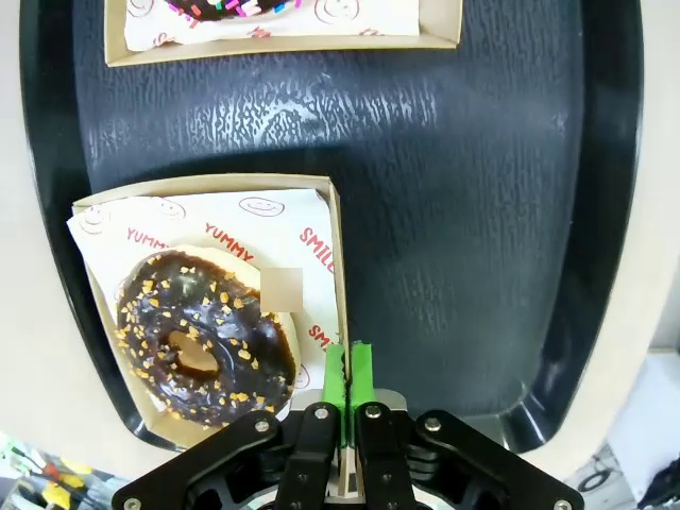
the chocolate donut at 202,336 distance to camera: 15.1cm.
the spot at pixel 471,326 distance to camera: 20.0cm.
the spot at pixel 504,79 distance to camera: 14.6cm.
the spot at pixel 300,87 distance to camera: 15.2cm.
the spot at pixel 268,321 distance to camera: 14.8cm.
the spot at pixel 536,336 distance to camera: 20.1cm.
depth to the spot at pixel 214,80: 15.1cm.
